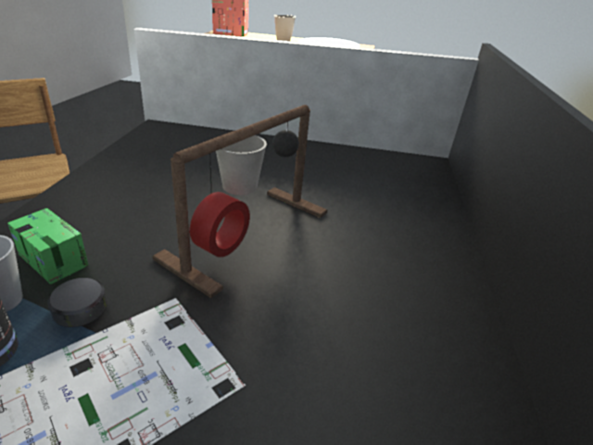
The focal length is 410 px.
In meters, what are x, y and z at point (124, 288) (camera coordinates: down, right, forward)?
(0.117, -0.304, 0.703)

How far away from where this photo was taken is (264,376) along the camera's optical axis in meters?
0.585

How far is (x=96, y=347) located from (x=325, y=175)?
2.428 ft

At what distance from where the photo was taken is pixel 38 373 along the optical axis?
54.8cm

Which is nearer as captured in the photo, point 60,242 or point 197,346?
point 197,346

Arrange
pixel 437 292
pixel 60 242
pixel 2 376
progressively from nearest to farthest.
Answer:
pixel 2 376
pixel 60 242
pixel 437 292

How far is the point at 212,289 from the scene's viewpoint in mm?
706

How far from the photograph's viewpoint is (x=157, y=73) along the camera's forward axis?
131.7 cm

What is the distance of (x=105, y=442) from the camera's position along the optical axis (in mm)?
481

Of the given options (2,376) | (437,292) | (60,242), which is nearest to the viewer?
(2,376)

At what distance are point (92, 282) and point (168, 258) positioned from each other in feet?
0.482

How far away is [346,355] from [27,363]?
18.42 inches

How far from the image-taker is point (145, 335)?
0.622 metres

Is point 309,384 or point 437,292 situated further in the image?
point 437,292

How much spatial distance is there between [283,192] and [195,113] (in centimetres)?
55.5

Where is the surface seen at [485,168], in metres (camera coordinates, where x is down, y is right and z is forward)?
(-0.123, 0.425, 0.960)

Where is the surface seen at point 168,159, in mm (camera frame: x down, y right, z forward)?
(-180, -368, 1149)

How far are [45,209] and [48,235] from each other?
0.094 metres

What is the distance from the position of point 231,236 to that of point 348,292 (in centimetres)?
24.0

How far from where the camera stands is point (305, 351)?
0.630 m

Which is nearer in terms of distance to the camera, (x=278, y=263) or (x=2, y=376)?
(x=2, y=376)

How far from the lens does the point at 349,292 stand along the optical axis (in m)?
0.752

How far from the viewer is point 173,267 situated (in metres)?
0.745
